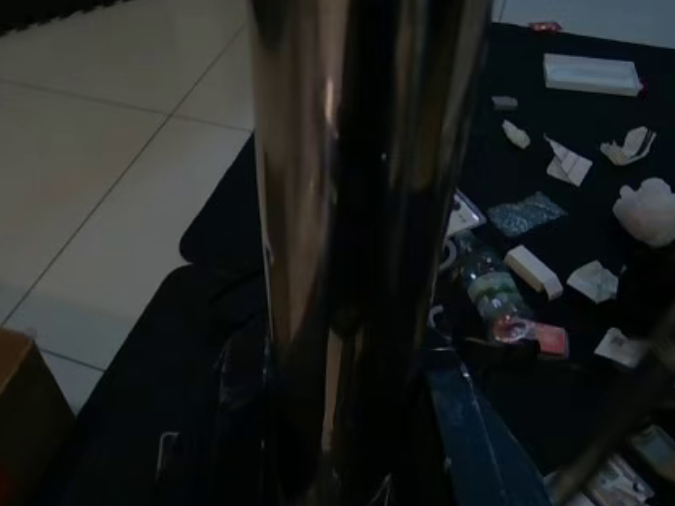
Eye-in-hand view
What is the depth value of the spot at pixel (86, 255)?
approx. 38.1 inches
Please compare the spot at pixel (138, 174) and the spot at pixel (39, 355) and say which is nearer to the camera.
the spot at pixel (39, 355)
Which of the two, the spot at pixel (552, 164) or the spot at pixel (526, 276), is further from the camera?
the spot at pixel (552, 164)
Depth of the spot at pixel (503, 283) from the viewer?
approx. 35.2 inches
distance from camera to the spot at pixel (610, 261)?
approx. 39.1 inches
How far apart, point to point, are the spot at pixel (610, 261) and the spot at pixel (526, 276)?
approx. 5.6 inches
